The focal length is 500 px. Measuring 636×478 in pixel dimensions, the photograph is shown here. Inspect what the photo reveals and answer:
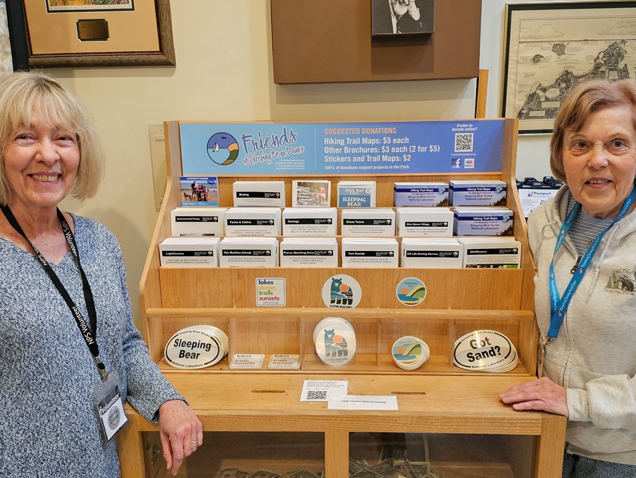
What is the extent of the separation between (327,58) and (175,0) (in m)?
0.61

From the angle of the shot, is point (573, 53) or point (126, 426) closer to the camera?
point (126, 426)

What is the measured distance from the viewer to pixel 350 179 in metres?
1.78

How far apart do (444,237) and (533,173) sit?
783mm

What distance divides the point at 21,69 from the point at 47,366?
3.39ft

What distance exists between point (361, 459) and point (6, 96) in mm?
1239

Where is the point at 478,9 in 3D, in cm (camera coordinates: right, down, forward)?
(54, -77, 167)

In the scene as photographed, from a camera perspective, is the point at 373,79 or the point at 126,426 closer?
the point at 126,426

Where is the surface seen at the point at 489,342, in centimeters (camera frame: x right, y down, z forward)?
(52, 31, 151)

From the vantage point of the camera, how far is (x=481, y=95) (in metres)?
1.84

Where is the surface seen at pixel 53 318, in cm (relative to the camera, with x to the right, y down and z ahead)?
(-55, 17, 108)

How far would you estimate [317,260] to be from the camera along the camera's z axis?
1575 mm

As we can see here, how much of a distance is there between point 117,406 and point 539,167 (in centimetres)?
183

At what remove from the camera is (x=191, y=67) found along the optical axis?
6.30ft

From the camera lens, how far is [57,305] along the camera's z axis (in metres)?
1.10

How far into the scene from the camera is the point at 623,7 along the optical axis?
196 centimetres

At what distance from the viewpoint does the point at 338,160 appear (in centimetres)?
177

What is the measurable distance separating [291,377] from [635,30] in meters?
1.90

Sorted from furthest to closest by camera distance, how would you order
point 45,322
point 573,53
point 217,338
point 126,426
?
point 573,53
point 217,338
point 126,426
point 45,322

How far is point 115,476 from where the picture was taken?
128 cm

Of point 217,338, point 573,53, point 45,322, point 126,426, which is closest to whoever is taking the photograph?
point 45,322

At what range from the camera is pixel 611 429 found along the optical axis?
124cm

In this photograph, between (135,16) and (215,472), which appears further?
(135,16)
